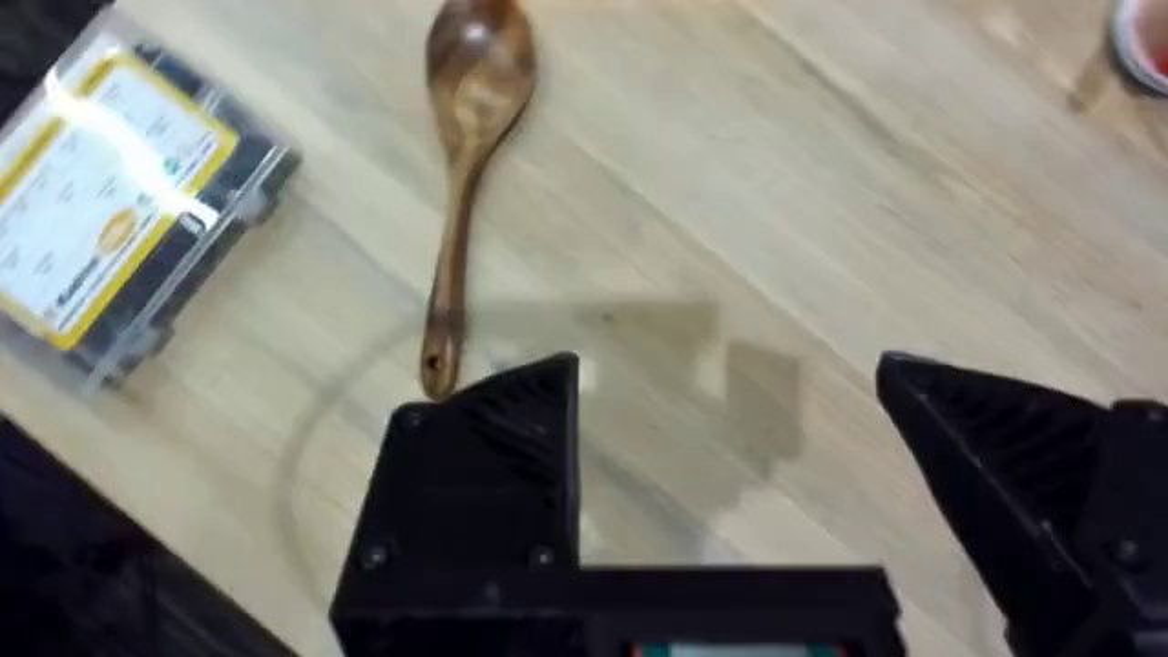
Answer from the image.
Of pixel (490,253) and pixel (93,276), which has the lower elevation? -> It's pixel (490,253).
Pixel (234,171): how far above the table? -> It's 37 millimeters up.
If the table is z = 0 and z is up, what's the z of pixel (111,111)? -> It's 39 millimeters up.
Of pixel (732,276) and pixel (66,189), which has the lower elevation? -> Pixel (732,276) is lower.
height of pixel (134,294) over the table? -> Its height is 34 millimeters.
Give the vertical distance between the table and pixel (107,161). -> Its height is 38 millimeters.
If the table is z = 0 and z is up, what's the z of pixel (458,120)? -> It's 19 millimeters up.
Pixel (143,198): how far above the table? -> Its height is 37 millimeters.
